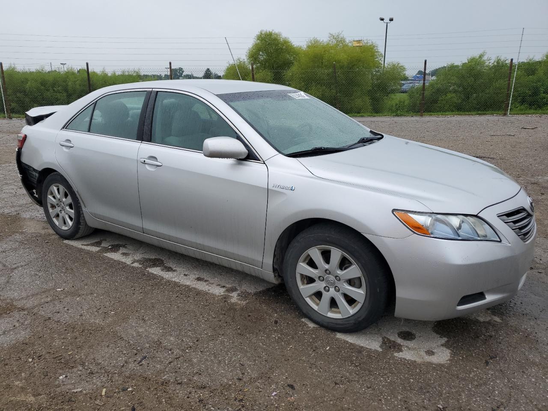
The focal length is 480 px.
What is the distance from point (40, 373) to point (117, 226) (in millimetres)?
1730

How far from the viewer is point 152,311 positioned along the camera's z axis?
11.2ft

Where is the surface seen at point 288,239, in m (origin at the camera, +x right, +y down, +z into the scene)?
(0.10, 0.23, 3.26)

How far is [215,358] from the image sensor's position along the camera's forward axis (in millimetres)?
2859

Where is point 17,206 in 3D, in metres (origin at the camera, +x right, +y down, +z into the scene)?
(-3.25, 0.02, 6.05)

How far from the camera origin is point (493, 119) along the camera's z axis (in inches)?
614

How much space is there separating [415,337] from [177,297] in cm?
175

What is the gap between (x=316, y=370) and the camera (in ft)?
8.94

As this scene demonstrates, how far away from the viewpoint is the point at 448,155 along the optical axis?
12.3 ft

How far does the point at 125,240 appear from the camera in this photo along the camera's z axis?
16.0 feet

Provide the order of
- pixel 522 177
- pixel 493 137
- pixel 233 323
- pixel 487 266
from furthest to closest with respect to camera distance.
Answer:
pixel 493 137 > pixel 522 177 > pixel 233 323 > pixel 487 266

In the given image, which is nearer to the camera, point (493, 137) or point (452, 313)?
point (452, 313)

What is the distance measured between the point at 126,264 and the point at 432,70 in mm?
16596

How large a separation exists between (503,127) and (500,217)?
11795mm

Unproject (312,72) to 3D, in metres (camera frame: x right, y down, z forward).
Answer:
(1.62, -5.55, 19.92)

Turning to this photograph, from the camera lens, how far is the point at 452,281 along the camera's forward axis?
262 cm

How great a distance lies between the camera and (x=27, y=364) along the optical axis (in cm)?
282

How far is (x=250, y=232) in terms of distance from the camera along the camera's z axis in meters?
3.32

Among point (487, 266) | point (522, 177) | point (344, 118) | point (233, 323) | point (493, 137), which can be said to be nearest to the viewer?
point (487, 266)

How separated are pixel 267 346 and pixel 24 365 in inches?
56.8

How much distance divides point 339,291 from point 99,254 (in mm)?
2529

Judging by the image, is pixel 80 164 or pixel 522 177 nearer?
pixel 80 164

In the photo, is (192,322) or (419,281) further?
(192,322)
